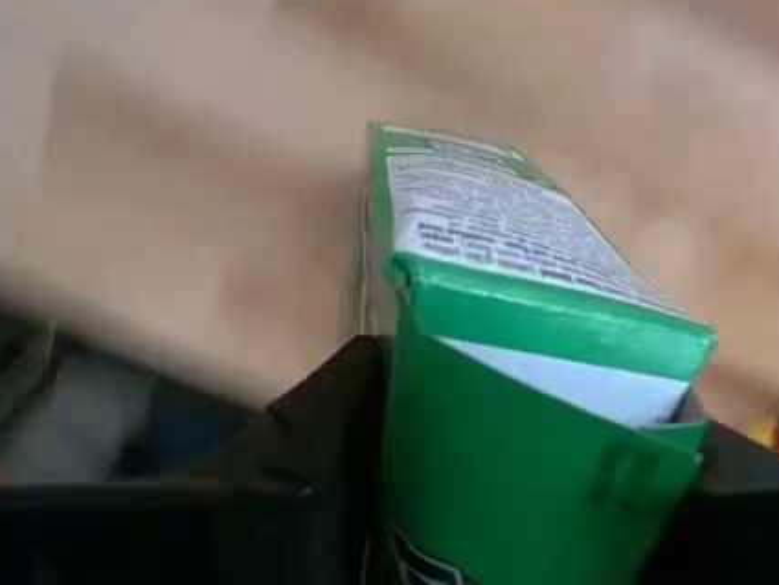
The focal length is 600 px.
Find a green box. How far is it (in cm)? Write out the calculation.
Location: (548, 357)
Endpoints: (391, 353), (695, 373)
Size in the image = √((695 - 391)² + (373 - 353)²) = 305 px
Actual size ≈ 3.5 cm
Distance from the camera = focal length · actual size / size in the image = 600 · 3.5 / 305 = 6.9 cm
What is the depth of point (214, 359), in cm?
23.1
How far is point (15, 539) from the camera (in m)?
0.035
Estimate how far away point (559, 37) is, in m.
0.168
